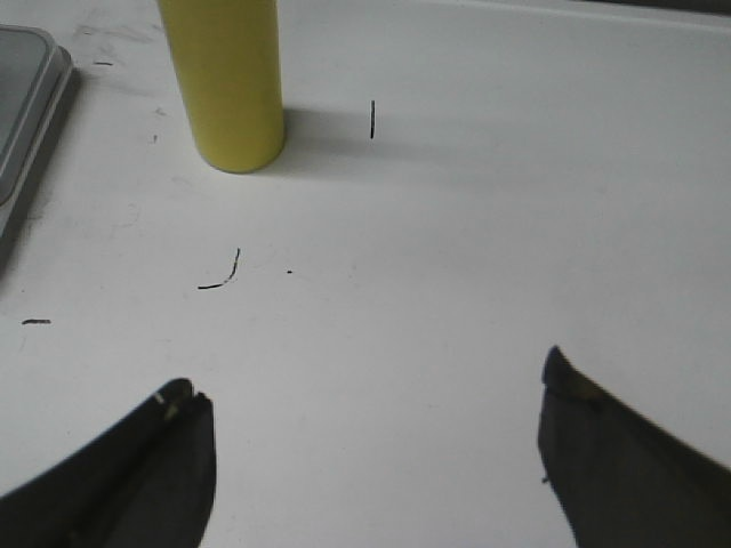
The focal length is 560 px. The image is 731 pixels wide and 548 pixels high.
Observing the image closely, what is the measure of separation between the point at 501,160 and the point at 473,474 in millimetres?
227

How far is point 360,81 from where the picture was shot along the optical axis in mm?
448

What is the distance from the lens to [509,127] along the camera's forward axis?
17.24 inches

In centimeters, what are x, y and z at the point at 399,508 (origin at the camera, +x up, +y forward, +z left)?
(-13.0, 29.6, -1.9)

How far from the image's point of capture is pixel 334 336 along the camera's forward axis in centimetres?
34.0

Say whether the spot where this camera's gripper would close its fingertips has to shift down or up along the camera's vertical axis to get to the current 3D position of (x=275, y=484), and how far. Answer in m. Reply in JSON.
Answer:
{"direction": "down", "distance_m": 0.085}

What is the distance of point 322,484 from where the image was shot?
29.8cm

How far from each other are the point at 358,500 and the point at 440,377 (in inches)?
3.27

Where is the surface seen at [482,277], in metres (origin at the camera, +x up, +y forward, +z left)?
(-0.011, 0.369, -0.079)

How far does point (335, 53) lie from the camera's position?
46.2cm

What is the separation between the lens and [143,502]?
0.09 meters

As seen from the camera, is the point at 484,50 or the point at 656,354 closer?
the point at 656,354

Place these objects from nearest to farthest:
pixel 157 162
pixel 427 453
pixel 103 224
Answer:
pixel 427 453
pixel 103 224
pixel 157 162

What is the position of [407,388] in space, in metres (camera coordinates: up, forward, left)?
(-0.075, 0.327, -0.026)

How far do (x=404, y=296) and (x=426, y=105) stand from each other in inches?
6.65

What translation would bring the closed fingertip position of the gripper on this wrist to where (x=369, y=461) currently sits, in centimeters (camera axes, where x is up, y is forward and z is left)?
(-7.7, 18.9, -0.1)

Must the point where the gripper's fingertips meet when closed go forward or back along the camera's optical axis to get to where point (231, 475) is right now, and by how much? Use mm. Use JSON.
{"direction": "forward", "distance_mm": 180}

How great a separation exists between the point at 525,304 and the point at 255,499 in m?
0.20

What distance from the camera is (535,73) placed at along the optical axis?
47.0cm

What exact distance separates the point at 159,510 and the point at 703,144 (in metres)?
0.48

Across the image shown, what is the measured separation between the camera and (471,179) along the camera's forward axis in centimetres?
41.0

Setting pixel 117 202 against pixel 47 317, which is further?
pixel 117 202

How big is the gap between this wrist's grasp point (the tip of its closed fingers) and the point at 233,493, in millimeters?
209

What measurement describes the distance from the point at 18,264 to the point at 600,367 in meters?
0.36

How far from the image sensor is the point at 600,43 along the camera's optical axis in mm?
495

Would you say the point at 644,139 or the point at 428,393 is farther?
the point at 644,139

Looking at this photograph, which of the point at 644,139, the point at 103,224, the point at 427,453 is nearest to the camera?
the point at 427,453
